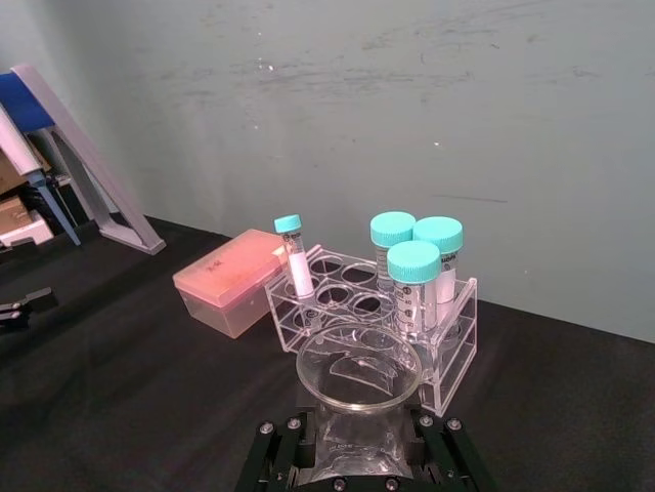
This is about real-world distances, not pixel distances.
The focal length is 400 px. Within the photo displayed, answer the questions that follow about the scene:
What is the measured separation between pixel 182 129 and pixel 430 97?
68.7cm

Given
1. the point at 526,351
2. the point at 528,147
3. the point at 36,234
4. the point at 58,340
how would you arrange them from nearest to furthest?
the point at 526,351 < the point at 58,340 < the point at 528,147 < the point at 36,234

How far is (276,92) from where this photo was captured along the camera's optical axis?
787 millimetres

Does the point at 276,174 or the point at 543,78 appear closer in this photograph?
the point at 543,78

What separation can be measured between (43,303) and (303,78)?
563 mm

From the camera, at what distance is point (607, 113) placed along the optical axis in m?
0.492

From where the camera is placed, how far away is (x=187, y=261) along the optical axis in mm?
567

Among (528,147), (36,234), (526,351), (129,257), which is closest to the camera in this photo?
(526,351)

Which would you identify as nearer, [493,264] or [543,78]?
[543,78]

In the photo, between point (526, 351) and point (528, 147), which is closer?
point (526, 351)

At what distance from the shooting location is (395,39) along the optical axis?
599mm

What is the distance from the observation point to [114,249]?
64.1 centimetres

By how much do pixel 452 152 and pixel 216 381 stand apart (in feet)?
1.596

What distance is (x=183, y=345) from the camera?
16.28 inches

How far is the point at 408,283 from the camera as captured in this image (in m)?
0.254

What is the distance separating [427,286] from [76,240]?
0.475 metres

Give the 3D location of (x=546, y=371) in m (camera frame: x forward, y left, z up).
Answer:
(0.310, -0.170, -0.096)

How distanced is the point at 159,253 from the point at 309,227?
0.395 metres

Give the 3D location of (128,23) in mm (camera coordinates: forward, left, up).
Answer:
(950, 472, 533)

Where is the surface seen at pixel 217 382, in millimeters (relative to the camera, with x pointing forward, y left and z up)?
(363, 99, -123)

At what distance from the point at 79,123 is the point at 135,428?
1393mm

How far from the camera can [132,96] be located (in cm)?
110.5

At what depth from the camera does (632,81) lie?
46.3 cm
